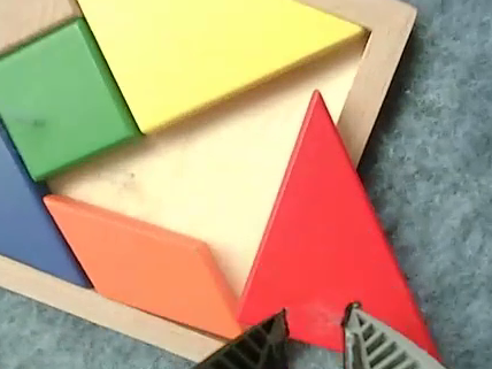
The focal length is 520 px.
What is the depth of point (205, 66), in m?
0.141
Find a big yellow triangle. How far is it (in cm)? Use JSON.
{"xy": [185, 41], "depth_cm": 14.1}
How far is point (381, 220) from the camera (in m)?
0.156
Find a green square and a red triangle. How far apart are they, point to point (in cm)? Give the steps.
Green square: at (60, 105), depth: about 14.6 cm
Red triangle: at (325, 258), depth: about 14.2 cm
Difference in the image plane: about 8.6 cm
Depth difference = 14.6 - 14.2 = 0.4 cm
Total distance = sqrt(difference in the image plane^2 + depth difference^2) = sqrt(8.6^2 + 0.4^2) = 8.6 cm
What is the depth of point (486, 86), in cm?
14.5
